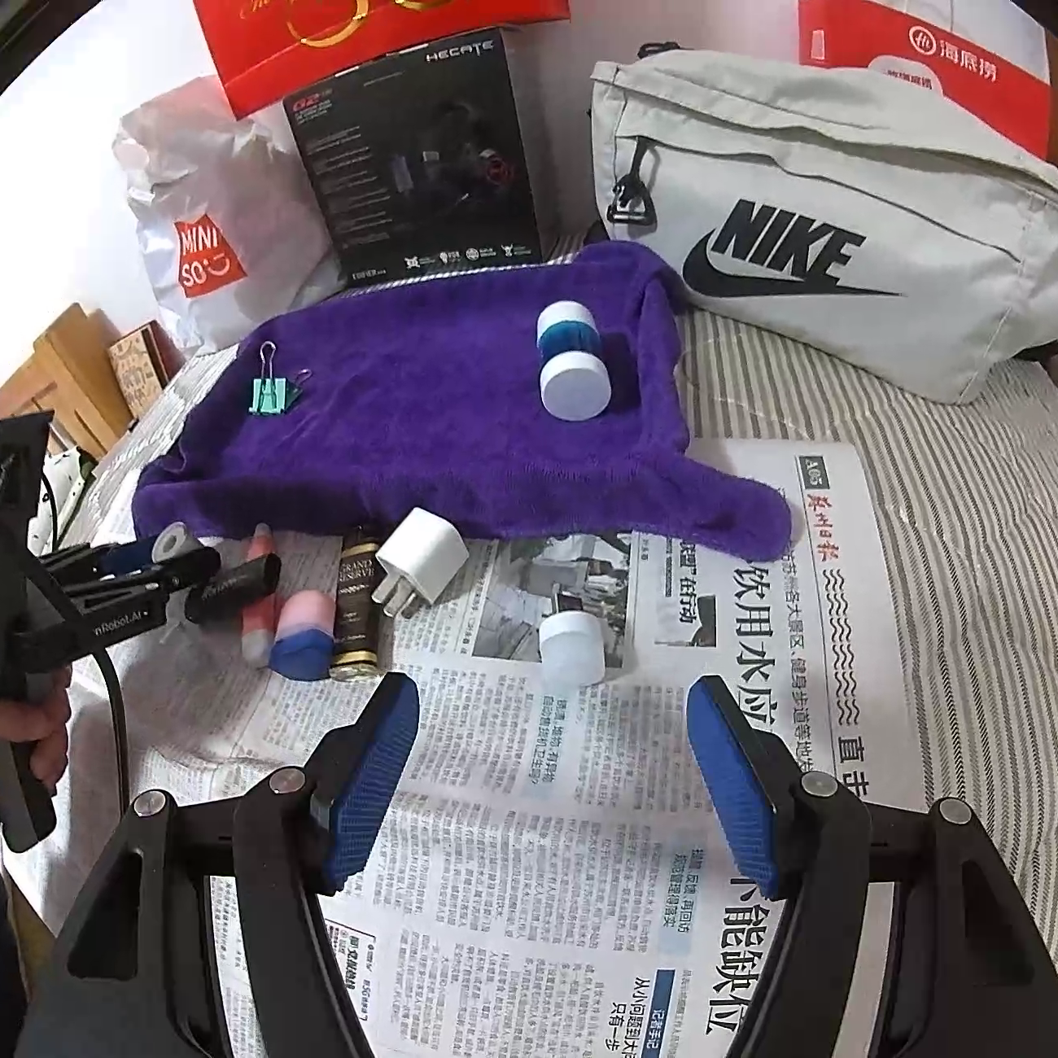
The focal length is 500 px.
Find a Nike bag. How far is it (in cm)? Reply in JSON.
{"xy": [844, 211], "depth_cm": 20.0}
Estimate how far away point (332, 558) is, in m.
0.238
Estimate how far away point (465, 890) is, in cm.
14.1
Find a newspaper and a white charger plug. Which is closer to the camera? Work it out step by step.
Newspaper: pixel (550, 894), depth ≈ 13.8 cm
White charger plug: pixel (423, 553), depth ≈ 20.0 cm
Compare the depths: 13.8 < 20.0
Closer to the camera: newspaper
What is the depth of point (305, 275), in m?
0.408
